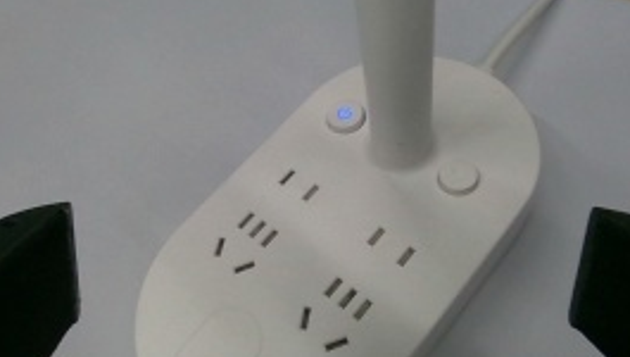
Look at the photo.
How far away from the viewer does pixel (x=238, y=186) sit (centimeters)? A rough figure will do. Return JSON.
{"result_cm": 21}

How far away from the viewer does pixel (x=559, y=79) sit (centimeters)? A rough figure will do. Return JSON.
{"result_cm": 25}

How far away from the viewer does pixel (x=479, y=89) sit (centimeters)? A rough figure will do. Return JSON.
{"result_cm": 21}

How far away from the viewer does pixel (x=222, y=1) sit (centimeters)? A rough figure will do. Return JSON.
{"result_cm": 32}

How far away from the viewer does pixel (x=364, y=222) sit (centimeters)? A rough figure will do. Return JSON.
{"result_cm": 19}

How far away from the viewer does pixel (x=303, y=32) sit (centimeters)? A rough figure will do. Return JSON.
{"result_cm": 29}

